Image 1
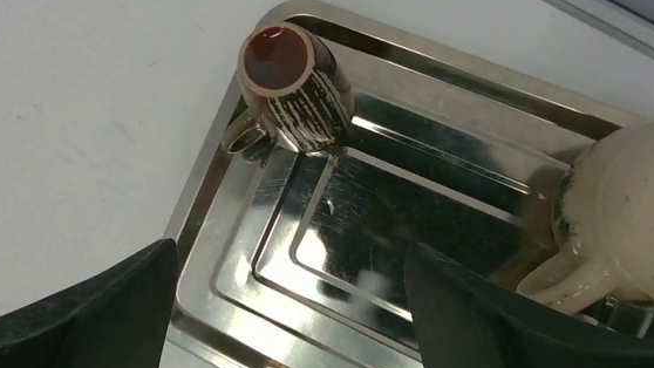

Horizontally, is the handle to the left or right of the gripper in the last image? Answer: right
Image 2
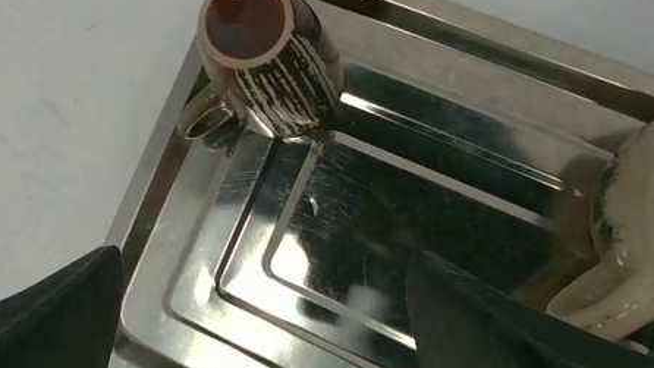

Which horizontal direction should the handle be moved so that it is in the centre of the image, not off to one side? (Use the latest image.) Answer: left
